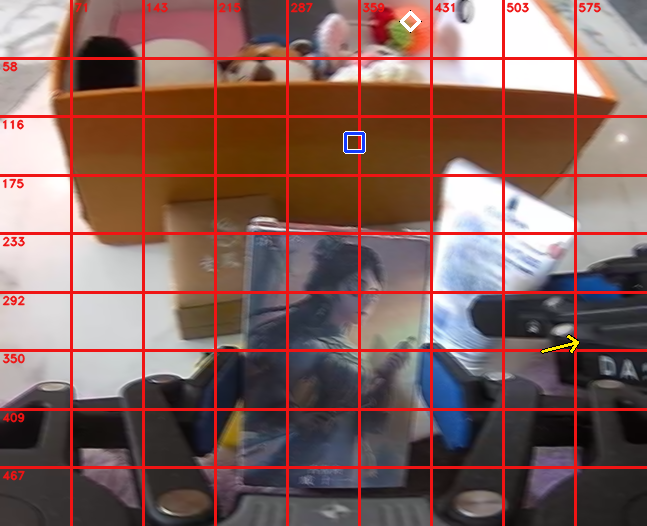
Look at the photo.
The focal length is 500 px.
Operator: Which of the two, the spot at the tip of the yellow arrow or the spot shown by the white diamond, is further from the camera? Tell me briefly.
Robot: I think the spot shown by the white diamond.
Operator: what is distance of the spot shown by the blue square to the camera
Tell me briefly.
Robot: About 0.237 metres from the camera.
